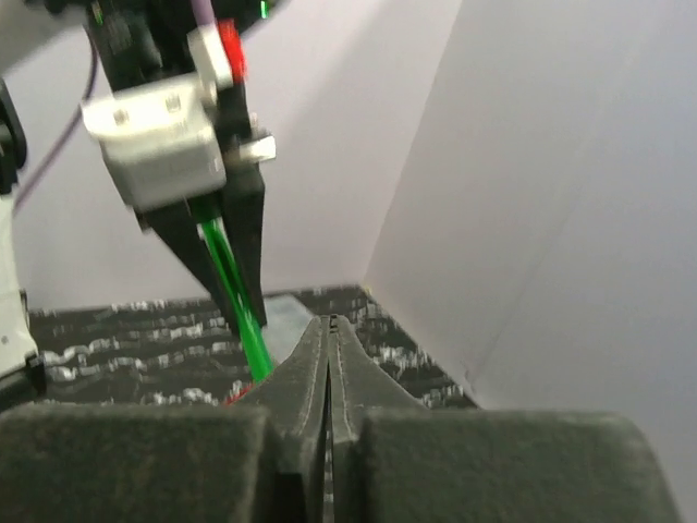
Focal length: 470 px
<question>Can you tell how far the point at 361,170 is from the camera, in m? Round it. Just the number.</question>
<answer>1.04</answer>
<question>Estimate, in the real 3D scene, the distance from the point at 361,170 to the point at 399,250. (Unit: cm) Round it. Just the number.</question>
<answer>21</answer>
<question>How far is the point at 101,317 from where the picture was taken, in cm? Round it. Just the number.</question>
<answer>81</answer>
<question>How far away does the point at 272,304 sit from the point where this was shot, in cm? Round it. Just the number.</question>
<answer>93</answer>
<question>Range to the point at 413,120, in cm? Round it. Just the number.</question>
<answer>104</answer>
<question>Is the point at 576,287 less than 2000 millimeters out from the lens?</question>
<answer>Yes</answer>
